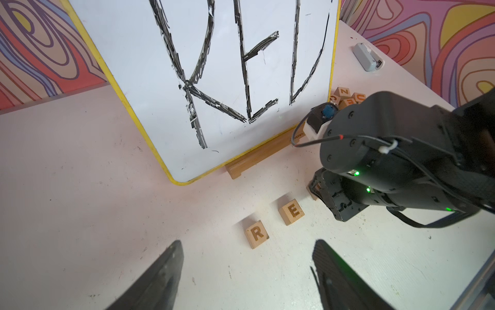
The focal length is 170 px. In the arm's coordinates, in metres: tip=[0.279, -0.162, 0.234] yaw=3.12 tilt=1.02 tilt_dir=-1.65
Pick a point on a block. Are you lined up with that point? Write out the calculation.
Block: at (256, 235)
Where the gripper would land if lowered straight down: (236, 261)
Offset right in the image ≈ 0.031 m
Offset up in the image ≈ 0.034 m
Image right, in the arm's axes = (cos(yaw), sin(yaw)) = (cos(3.12), sin(3.12)) = (-1.000, 0.022)
Image up, in the arm's axes = (-sin(yaw), cos(yaw)) = (-0.022, -1.000)
Move = offset right × image right + offset up × image up = 0.031 × (-1.000, 0.022) + 0.034 × (-0.022, -1.000) = (-0.032, -0.033) m
Goal = tip + move = (0.279, -0.162) + (-0.032, -0.033) = (0.247, -0.195) m
Distance to move = √((-0.032)² + (-0.033)²) = 0.046 m
Lined up (within 0.02 m)? 0.046 ≥ 0.02, so no
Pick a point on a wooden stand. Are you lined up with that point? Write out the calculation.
Wooden stand: at (279, 142)
Where the gripper would land if lowered straight down: (236, 261)
Offset right in the image ≈ 0.076 m
Offset up in the image ≈ 0.188 m
Image right, in the arm's axes = (cos(yaw), sin(yaw)) = (cos(3.12), sin(3.12)) = (-1.000, 0.022)
Image up, in the arm's axes = (-sin(yaw), cos(yaw)) = (-0.022, -1.000)
Move = offset right × image right + offset up × image up = 0.076 × (-1.000, 0.022) + 0.188 × (-0.022, -1.000) = (-0.080, -0.186) m
Goal = tip + move = (0.279, -0.162) + (-0.080, -0.186) = (0.199, -0.348) m
Distance to move = √((-0.080)² + (-0.186)²) = 0.202 m
Lined up (within 0.02 m)? 0.202 ≥ 0.02, so no
